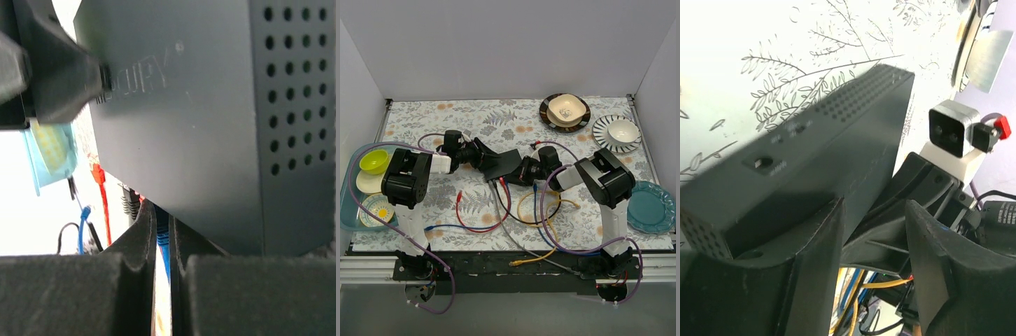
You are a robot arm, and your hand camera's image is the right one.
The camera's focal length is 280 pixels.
Query: Is the switch at x=818, y=154 left or right of the gripper, and by how much? A rough figure will do.
Result: left by 2 centimeters
Query: Need depth of the switch at x=818, y=154 from the camera. A rough figure will do.
Result: 11 centimeters
